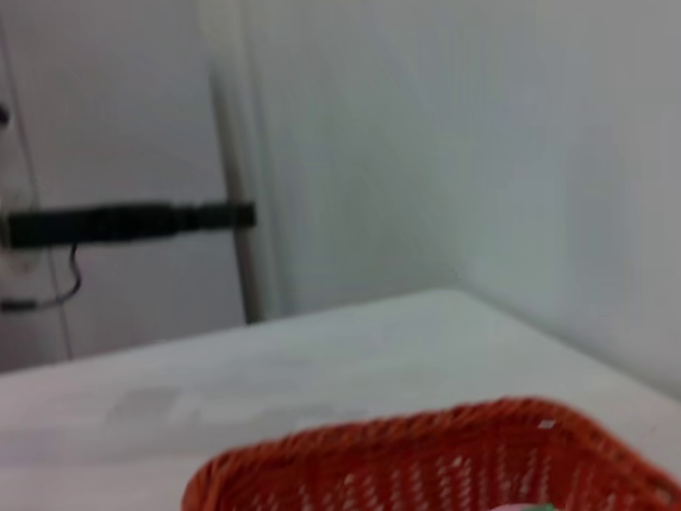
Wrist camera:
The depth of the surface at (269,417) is 637mm.
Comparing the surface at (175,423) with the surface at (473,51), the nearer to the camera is the surface at (175,423).
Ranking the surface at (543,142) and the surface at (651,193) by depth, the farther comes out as the surface at (543,142).
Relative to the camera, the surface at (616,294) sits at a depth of 647mm.
